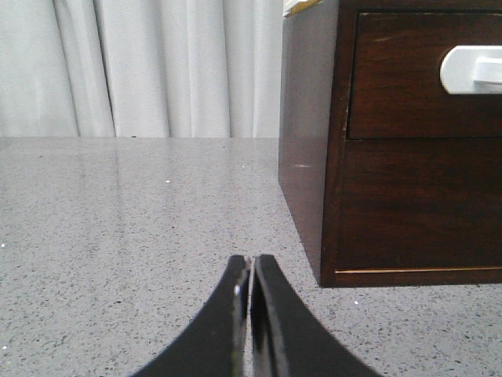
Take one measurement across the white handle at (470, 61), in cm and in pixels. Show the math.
Real size ≈ 2.9 cm
Opposite edges: (470, 45), (470, 93)
Size in the image = 93 - 45 = 48 px
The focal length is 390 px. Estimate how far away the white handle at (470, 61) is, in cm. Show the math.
Distance from the camera = focal length * real size / size in the image = 390 * 2.9 / 48 = 23.6 cm
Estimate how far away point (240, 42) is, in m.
0.70
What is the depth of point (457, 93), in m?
0.25
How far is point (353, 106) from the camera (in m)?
0.25
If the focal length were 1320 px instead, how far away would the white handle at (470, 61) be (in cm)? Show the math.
Distance from the camera = focal length * real size / size in the image = 1320 * 2.9 / 48 = 79.8 cm
